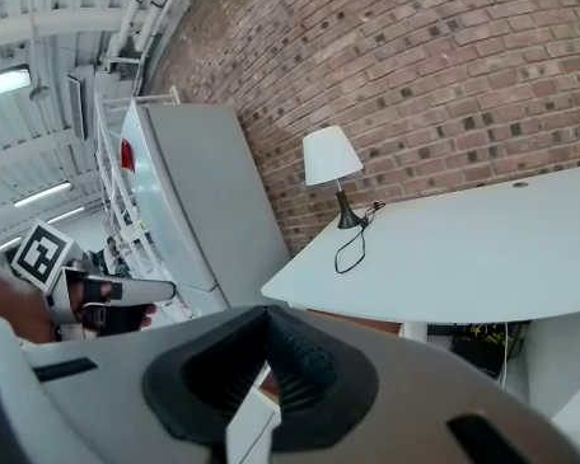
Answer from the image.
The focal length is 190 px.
Prompt: Compute the depth difference, the surface at 440,146 minus the surface at 307,388.
A: 51.7 cm
B: 92.4 cm
C: 28.9 cm
Response: A

Prompt: If I'm looking through this camera, how far away is the surface at 314,257?
A: 59.9 cm
B: 31.3 cm
C: 114.4 cm
Response: A

Prompt: Measure the straight-line distance from the surface at 314,257 to the surface at 239,131.
A: 44.1 cm
B: 82.0 cm
Response: B

Prompt: Compare the depth of the surface at 165,102 and the surface at 239,131; which is closer to the camera?
A: the surface at 239,131
B: the surface at 165,102
Response: A

